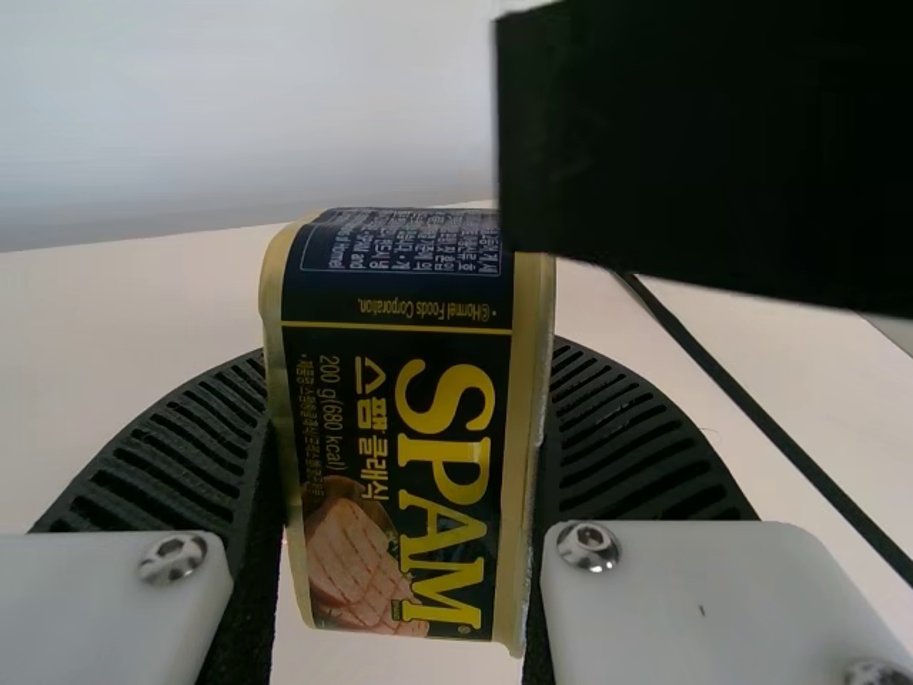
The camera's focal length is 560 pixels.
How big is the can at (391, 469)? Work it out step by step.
Physical span ≈ 8.4 cm
Opposite edges: (377, 633), (415, 209)
Span in pixels = √((415 - 377)² + (633 - 209)²) = 426 px
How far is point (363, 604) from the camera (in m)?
0.110
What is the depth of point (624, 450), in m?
0.090
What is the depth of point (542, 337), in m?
0.088
